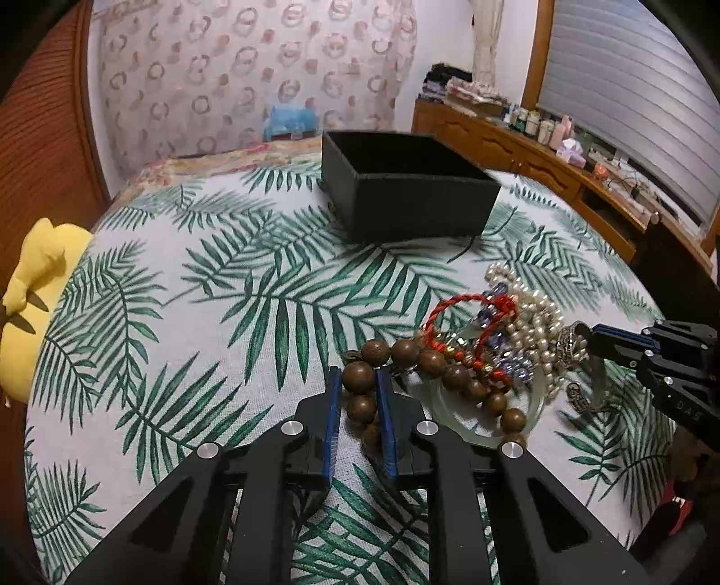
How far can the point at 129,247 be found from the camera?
7.40 inches

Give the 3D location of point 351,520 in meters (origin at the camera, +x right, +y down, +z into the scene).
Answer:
(-0.004, 0.091, 0.091)

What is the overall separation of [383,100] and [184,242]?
216.9 cm

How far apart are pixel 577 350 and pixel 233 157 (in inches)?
54.84

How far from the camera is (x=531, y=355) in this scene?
127 millimetres

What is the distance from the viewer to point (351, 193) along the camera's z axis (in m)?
0.180

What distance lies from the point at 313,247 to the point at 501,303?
0.137 metres

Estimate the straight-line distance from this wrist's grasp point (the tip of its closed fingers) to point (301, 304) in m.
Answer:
0.061

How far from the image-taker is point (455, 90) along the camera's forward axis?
1.342 metres

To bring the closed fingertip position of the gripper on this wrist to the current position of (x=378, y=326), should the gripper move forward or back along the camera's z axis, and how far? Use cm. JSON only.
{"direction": "forward", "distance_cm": 3.0}

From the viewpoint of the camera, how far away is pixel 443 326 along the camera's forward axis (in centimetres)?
16.4

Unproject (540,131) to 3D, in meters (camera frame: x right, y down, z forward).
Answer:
(1.098, -1.064, 1.162)

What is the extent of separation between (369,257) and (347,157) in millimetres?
136

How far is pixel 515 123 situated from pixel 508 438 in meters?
1.991

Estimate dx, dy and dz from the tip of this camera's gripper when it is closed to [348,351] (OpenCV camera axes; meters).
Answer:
(-0.005, -0.011, 0.013)

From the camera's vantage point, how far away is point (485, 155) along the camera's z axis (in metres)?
1.354

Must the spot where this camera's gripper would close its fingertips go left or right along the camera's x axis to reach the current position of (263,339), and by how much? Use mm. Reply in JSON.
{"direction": "left", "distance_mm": 53}

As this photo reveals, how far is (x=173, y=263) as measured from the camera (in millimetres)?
179

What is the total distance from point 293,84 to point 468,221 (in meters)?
2.023

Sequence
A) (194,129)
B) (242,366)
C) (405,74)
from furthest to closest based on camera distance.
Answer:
(405,74)
(194,129)
(242,366)

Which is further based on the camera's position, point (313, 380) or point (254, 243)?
point (254, 243)

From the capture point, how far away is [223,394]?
4.82 inches

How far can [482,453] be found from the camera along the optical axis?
0.214 feet

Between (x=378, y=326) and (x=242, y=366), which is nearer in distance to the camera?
(x=242, y=366)

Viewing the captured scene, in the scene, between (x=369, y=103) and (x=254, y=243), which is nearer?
(x=254, y=243)

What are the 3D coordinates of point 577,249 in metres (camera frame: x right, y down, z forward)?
(0.269, -0.070, 0.258)

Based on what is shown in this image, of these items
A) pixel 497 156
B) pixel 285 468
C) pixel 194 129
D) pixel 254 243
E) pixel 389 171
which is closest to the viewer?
pixel 285 468
